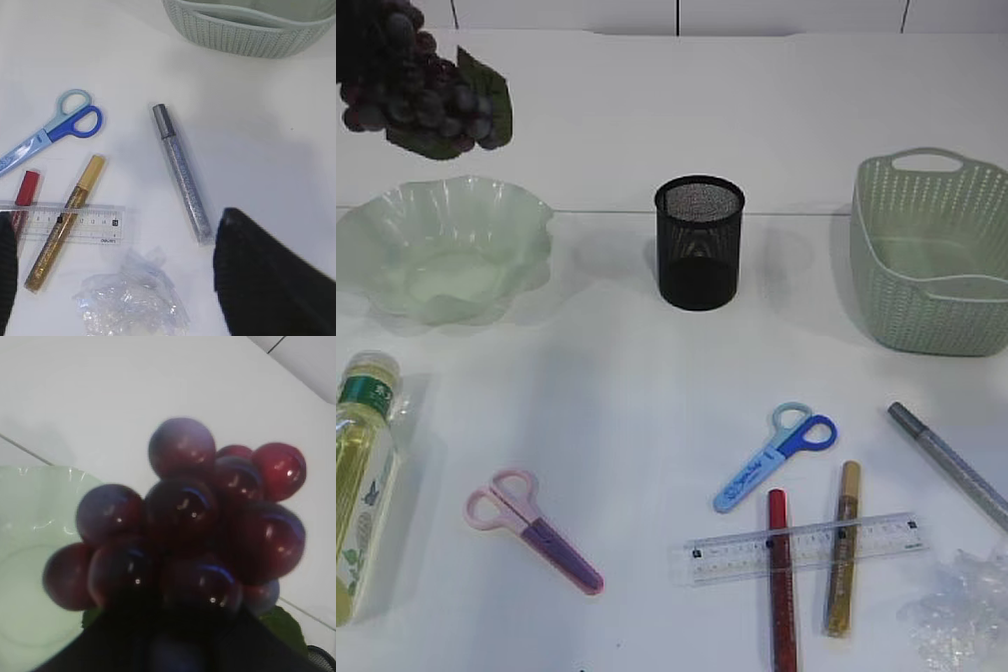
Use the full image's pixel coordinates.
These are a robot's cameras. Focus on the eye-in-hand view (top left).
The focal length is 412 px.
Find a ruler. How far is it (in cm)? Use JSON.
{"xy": [35, 220], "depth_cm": 37.4}
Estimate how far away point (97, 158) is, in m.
0.380
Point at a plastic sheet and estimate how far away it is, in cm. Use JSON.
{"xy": [132, 303], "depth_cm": 34.9}
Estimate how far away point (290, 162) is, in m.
0.357
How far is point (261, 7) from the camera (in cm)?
39.7
